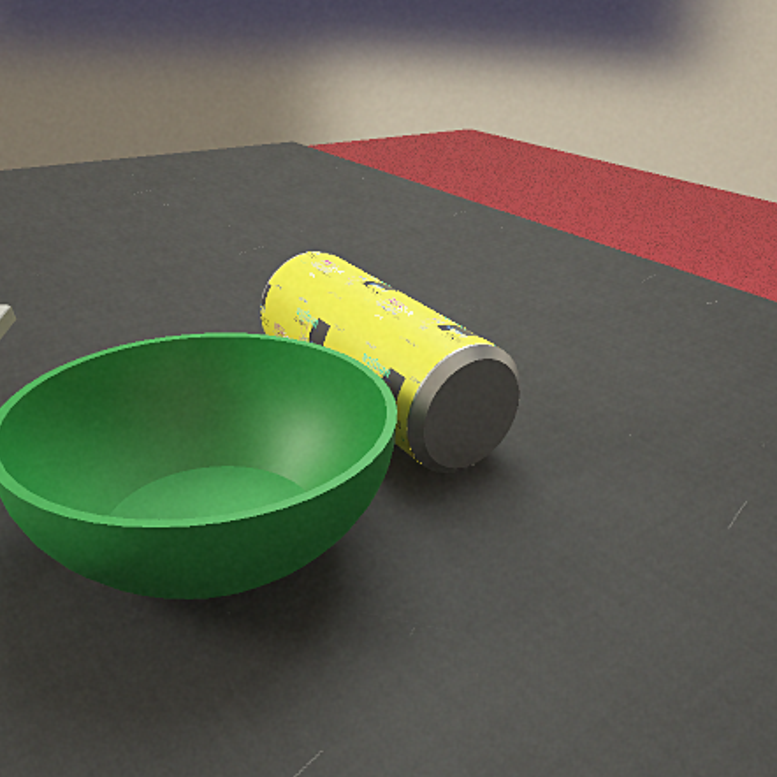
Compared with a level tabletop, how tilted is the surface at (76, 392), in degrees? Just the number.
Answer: 80
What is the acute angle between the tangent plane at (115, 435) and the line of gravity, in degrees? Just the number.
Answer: 35
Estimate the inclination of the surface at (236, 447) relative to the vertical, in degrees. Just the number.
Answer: 48
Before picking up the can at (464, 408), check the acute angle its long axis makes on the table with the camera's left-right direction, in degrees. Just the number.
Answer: 58
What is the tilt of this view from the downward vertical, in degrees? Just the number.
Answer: 63
